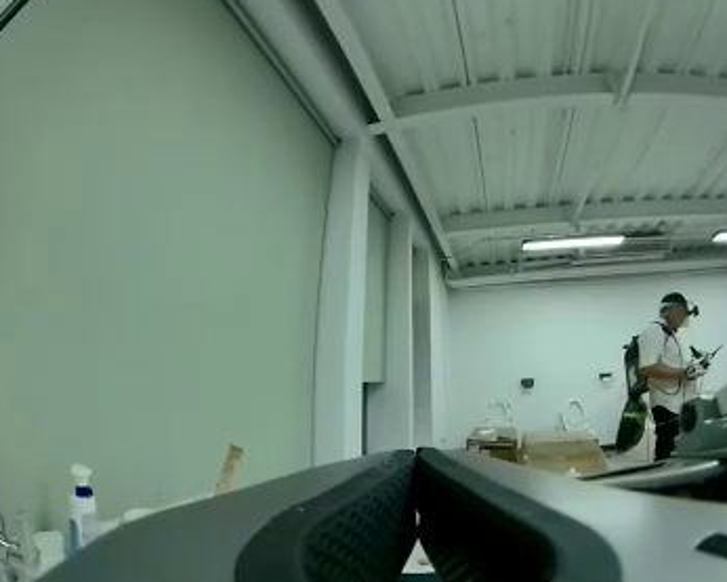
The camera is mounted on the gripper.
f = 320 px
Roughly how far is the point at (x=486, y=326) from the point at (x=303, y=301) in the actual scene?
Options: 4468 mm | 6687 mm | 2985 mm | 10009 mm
2985 mm
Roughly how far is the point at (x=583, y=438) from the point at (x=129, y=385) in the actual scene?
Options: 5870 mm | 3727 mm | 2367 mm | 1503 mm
2367 mm
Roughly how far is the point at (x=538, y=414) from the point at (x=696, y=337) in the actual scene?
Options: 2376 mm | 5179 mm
2376 mm
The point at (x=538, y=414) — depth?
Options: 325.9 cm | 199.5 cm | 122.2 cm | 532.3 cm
325.9 cm
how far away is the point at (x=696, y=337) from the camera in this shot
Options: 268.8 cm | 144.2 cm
268.8 cm
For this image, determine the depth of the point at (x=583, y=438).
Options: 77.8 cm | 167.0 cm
167.0 cm
